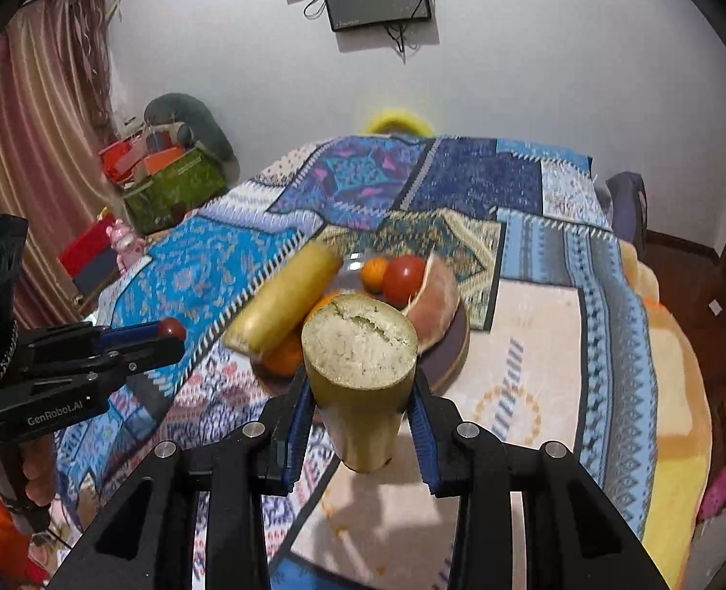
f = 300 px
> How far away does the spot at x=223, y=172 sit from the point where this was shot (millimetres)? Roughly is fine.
about 1510 millimetres
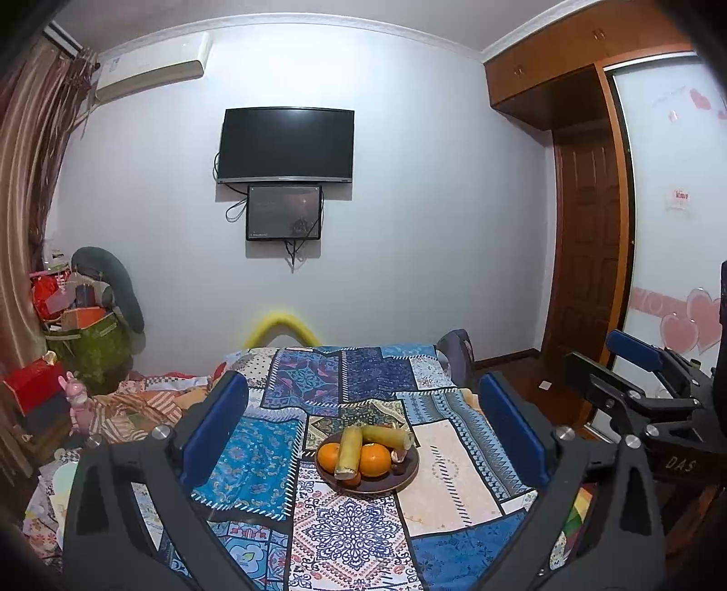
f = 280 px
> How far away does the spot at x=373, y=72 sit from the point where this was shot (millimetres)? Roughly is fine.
about 1357 millimetres
